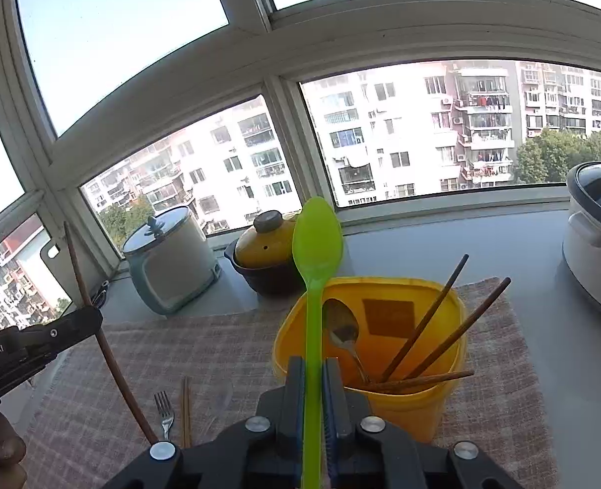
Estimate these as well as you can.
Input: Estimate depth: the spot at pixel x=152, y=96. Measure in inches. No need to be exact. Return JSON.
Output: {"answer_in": 20}
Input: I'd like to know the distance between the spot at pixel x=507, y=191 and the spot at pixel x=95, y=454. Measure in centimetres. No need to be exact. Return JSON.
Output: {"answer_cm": 92}
